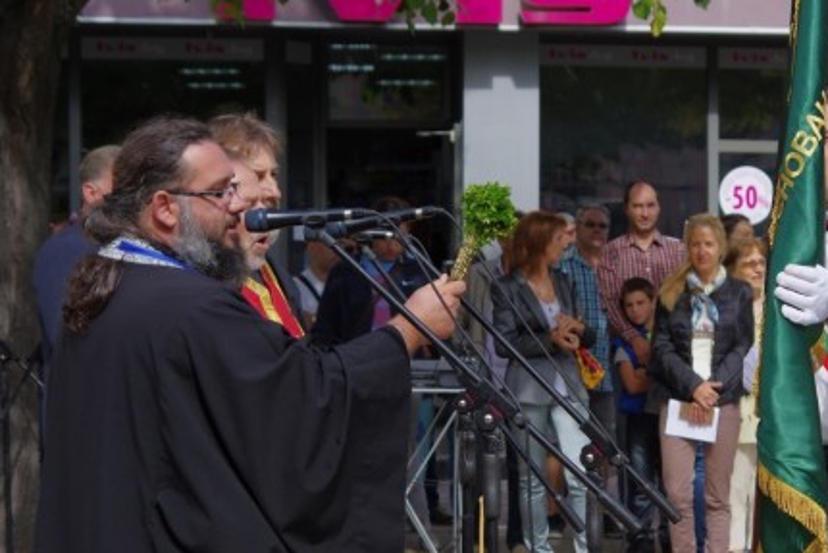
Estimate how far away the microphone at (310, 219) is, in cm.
681.8
